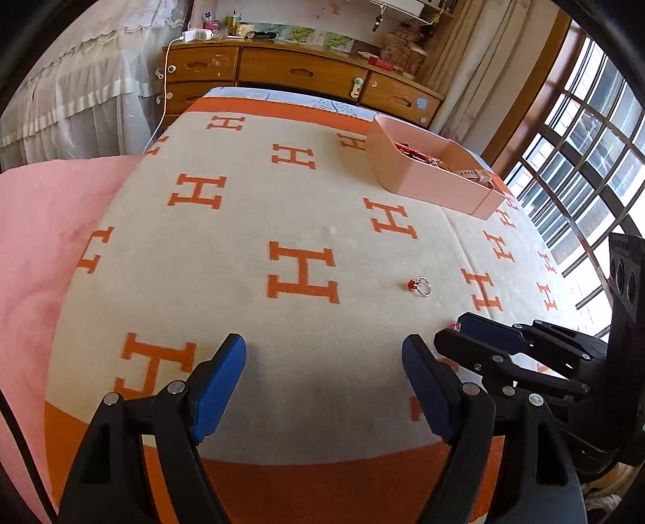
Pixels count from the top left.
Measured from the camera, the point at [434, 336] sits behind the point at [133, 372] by 5.2 centimeters.
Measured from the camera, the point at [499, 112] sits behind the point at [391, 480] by 53.4 centimeters.
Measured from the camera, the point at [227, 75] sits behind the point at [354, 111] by 28.1 centimeters.
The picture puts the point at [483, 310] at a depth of 18.9 centimeters.
